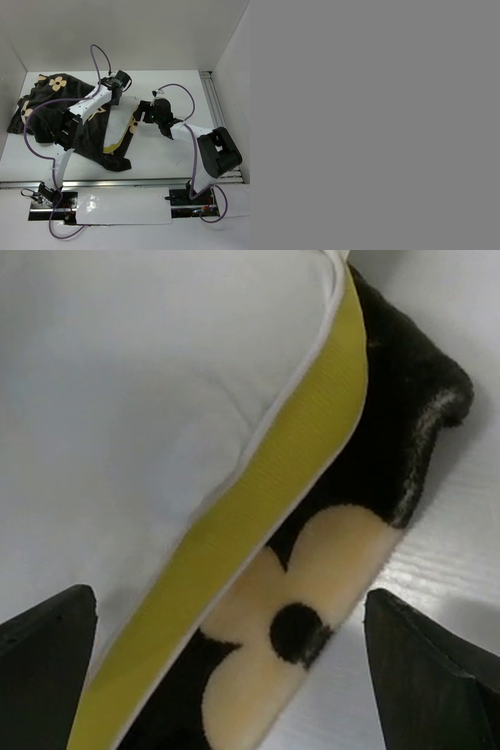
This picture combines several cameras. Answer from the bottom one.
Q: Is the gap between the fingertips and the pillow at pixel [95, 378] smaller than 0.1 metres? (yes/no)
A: yes
